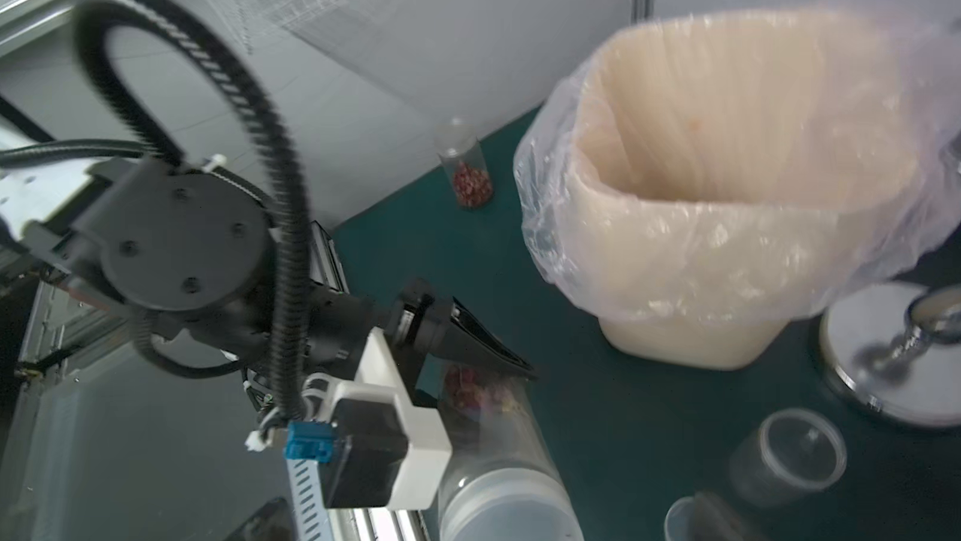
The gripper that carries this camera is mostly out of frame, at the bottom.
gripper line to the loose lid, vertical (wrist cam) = 280 millimeters down.
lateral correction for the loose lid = Right.
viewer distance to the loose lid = 390 millimeters.
